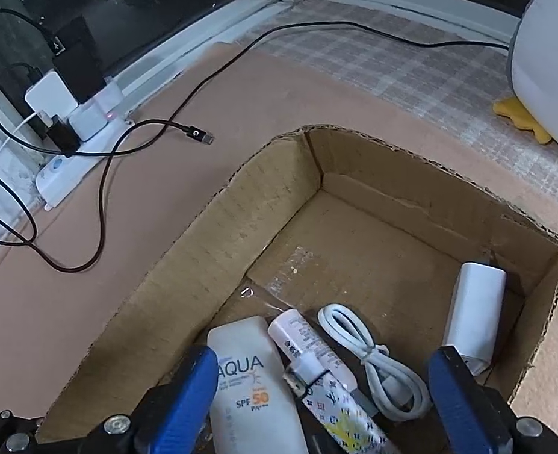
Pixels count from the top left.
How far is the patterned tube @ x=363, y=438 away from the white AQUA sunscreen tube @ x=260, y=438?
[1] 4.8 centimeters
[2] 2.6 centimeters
1
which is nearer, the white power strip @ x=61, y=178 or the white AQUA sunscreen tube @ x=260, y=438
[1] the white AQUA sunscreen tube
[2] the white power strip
1
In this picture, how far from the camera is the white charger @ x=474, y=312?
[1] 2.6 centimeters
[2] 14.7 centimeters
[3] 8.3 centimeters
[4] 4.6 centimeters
2
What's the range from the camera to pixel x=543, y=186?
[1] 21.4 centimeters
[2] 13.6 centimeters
1
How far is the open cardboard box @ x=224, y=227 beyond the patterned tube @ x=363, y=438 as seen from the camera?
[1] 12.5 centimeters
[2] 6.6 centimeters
2
